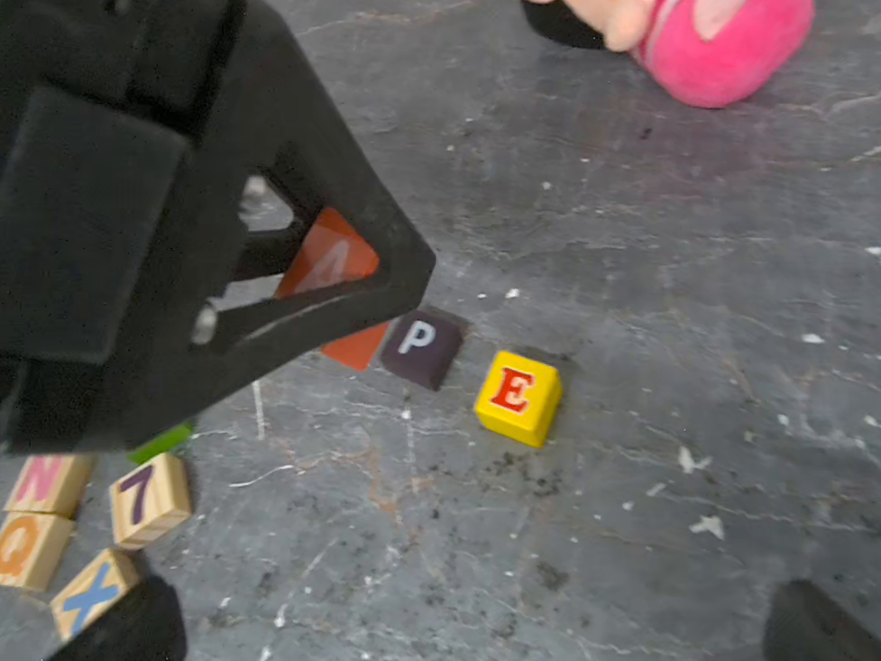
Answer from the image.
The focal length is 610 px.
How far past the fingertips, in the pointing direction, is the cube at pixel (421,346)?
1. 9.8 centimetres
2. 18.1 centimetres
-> 2
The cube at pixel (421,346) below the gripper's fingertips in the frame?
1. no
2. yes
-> 1
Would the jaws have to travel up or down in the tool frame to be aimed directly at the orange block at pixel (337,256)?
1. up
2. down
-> 1
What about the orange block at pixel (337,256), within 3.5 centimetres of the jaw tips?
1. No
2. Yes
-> 1
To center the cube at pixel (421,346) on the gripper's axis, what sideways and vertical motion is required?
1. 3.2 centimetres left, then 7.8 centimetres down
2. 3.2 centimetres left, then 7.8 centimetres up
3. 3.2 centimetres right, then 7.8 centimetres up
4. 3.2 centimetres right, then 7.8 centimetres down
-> 1
